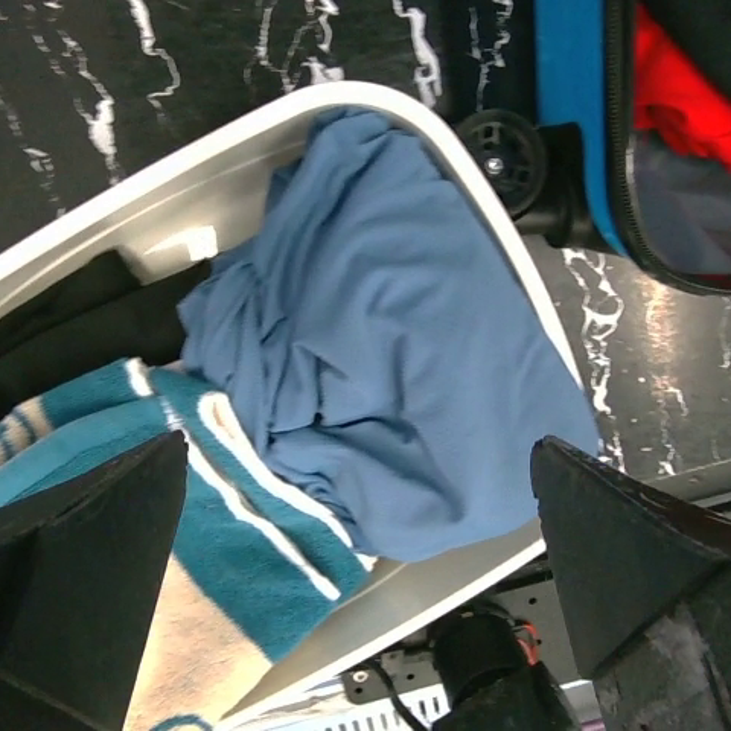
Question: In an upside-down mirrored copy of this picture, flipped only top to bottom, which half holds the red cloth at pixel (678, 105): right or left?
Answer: right

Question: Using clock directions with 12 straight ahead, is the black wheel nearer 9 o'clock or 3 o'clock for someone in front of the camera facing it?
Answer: 9 o'clock

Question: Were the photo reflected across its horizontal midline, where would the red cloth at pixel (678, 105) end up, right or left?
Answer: right

